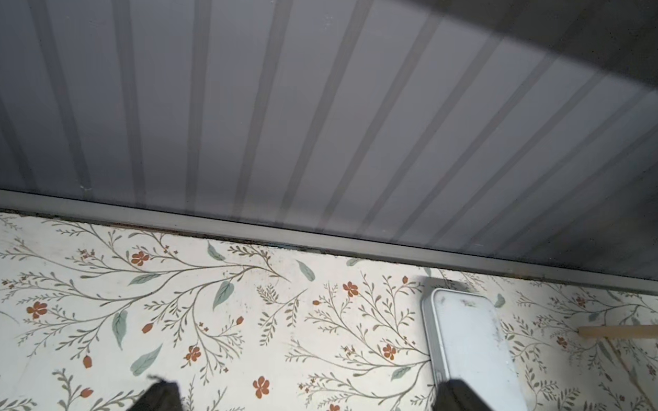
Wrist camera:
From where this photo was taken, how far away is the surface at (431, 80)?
about 316mm
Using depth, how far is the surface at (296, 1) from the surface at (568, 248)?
about 535mm
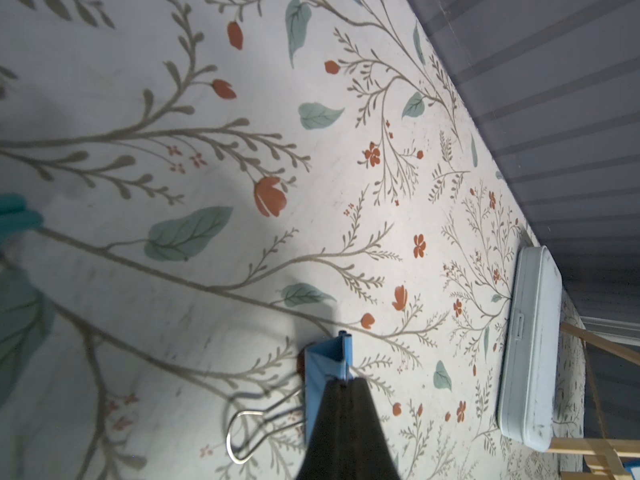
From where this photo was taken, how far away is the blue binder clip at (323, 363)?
about 117mm
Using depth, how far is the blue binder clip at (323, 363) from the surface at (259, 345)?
about 28mm
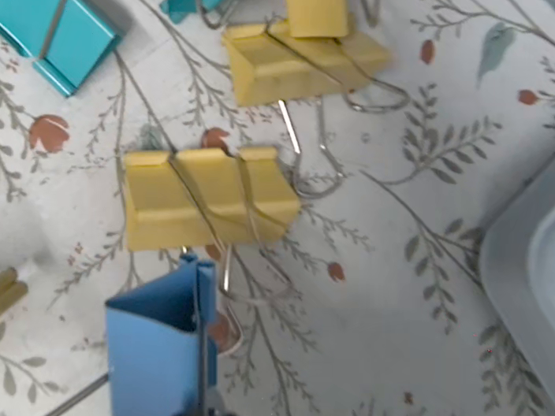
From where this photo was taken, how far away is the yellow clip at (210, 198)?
about 158mm
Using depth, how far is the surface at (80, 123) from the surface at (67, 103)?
about 7mm
